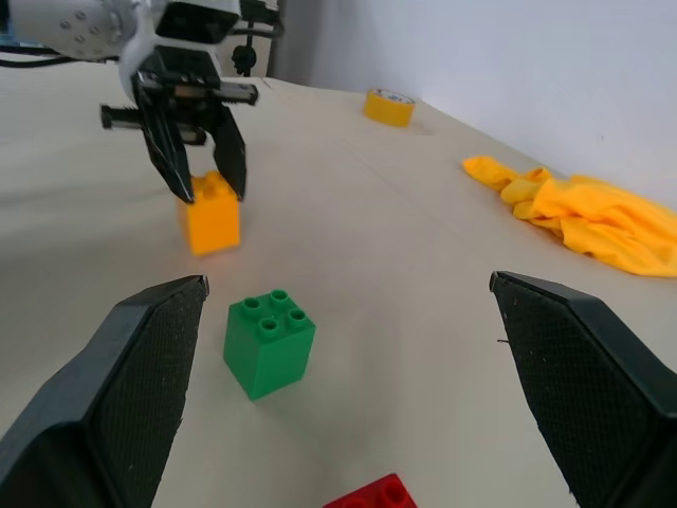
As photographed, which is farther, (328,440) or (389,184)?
(389,184)

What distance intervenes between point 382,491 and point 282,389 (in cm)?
8.5

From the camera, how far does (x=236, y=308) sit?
0.205m

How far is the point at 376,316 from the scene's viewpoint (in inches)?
10.96

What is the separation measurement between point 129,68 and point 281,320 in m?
0.186

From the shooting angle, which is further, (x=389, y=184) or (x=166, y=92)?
(x=389, y=184)

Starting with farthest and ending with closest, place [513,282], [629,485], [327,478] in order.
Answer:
[327,478] → [513,282] → [629,485]

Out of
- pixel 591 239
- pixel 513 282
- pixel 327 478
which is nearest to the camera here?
pixel 513 282

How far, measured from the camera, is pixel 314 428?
0.202m

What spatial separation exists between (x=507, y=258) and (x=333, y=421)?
25.8cm

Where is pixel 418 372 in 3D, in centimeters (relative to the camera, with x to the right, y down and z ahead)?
(5.0, 7.0, 24.6)

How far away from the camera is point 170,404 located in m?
0.078

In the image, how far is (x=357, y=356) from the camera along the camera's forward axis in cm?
24.7

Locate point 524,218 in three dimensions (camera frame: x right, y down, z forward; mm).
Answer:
(218, -39, 477)

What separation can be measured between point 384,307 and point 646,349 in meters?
0.225

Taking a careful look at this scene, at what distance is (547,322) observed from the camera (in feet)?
0.258

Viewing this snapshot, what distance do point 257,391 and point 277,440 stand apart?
26 mm

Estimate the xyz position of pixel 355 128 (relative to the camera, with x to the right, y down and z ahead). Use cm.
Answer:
(3.5, -19.3, 65.0)

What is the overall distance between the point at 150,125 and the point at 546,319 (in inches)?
9.64

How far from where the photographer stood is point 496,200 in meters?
0.517

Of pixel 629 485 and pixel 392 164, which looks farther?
pixel 392 164

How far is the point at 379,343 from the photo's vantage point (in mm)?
258

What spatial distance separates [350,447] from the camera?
0.645 feet
